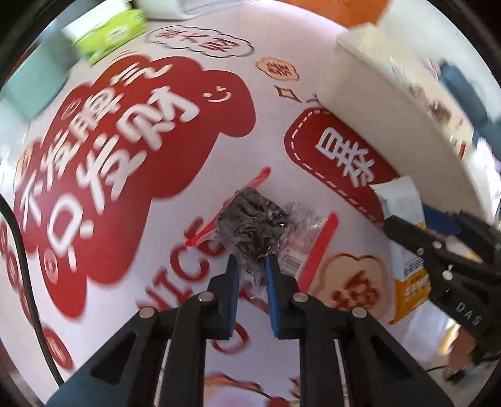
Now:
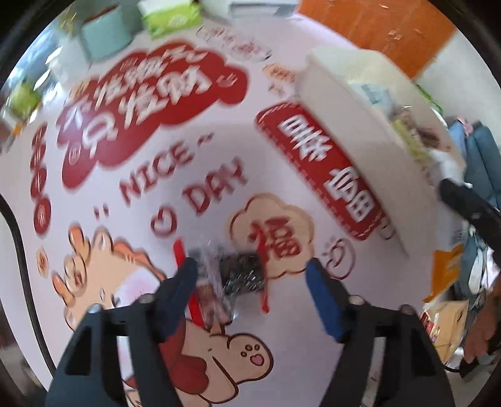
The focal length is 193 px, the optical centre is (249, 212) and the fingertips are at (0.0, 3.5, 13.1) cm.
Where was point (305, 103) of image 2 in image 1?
[326, 108]
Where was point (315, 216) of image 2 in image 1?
[384, 256]
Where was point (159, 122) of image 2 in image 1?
[149, 194]
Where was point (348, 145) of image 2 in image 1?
[390, 151]
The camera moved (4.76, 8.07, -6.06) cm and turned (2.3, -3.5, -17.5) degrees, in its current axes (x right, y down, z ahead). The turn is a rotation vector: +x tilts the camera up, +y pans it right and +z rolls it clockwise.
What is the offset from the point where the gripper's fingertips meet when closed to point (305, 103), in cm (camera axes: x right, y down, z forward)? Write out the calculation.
In image 1: (326, 108)
Lens distortion: too large to triangulate
Depth ≈ 22.8 cm
Right of the camera ≈ 7.7 cm
Down from the camera ≈ -15.0 cm
Offset = (right, down, depth) - fingertips = (7.7, -15.0, 22.8) - (0.0, 3.5, 13.1) = (7.7, -18.5, 9.7) cm
Between the fingers? no
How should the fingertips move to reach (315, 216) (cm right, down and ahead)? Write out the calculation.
In image 1: (384, 256)
Lens distortion: too large to triangulate
Depth ≈ 20.0 cm
Right of the camera ≈ 7.1 cm
Down from the camera ≈ 0.4 cm
Offset = (right, down, depth) - fingertips = (7.1, 0.4, 20.0) - (0.0, 3.5, 13.1) = (7.1, -3.1, 6.9) cm
Between the fingers? no
